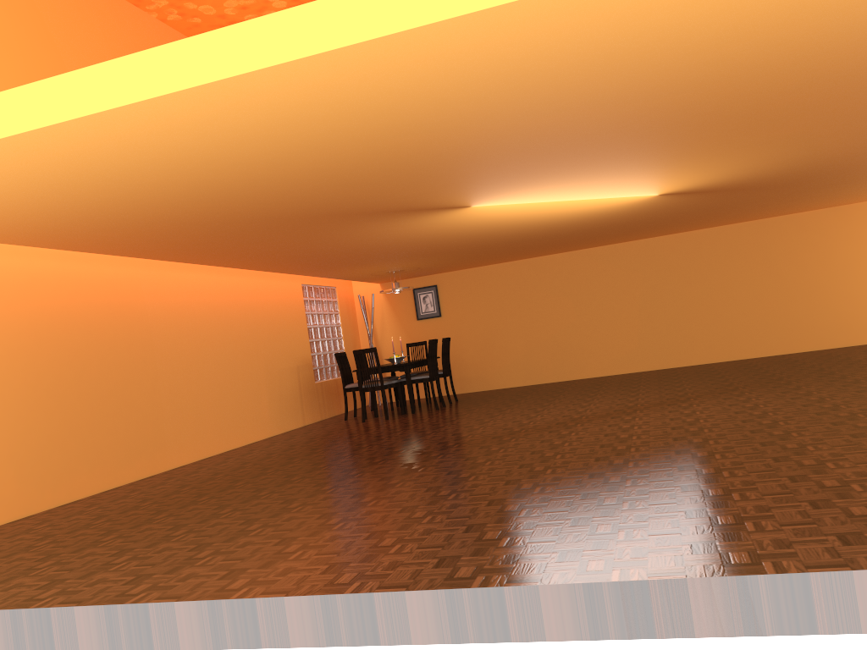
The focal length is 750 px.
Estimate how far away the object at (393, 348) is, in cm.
877.4
